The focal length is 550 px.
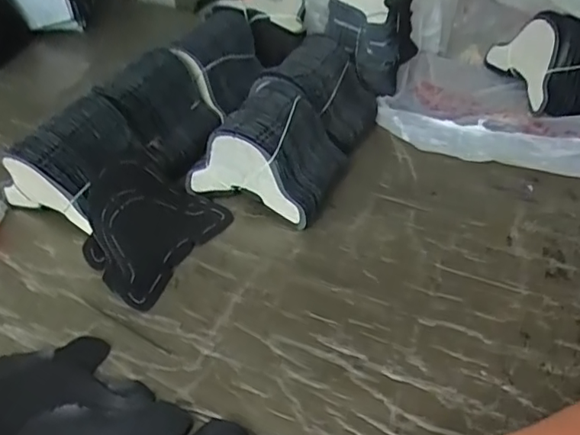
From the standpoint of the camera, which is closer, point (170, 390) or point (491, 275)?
point (170, 390)

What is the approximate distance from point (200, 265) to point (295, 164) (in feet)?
0.419

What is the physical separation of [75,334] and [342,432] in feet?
0.733

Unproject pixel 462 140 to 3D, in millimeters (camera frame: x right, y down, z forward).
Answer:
(179, -81, 576)

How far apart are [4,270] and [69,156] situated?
0.389ft

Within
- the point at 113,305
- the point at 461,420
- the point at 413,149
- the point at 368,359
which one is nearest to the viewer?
the point at 461,420

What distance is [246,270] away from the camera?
1.597ft

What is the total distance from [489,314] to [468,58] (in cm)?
53.8

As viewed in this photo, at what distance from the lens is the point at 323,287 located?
18.54 inches

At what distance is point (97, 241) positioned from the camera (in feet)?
1.605

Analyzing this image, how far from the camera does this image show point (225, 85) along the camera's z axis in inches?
24.70

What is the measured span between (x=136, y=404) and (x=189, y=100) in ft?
1.075

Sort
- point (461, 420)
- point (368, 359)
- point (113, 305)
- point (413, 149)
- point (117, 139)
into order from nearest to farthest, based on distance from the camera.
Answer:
1. point (461, 420)
2. point (368, 359)
3. point (113, 305)
4. point (117, 139)
5. point (413, 149)

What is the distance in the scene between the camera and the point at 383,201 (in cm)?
54.9

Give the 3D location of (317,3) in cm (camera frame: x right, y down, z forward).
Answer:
(3.5, -27.7, 71.6)

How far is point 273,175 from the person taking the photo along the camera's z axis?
498mm

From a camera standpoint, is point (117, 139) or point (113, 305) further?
point (117, 139)

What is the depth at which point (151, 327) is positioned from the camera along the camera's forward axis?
446mm

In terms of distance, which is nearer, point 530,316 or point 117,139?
point 530,316

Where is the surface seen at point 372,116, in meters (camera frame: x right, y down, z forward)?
(0.095, -0.117, 0.637)

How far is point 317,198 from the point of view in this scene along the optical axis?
0.522 metres

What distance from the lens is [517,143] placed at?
20.84 inches

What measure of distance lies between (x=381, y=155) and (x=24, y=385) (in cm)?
41.9
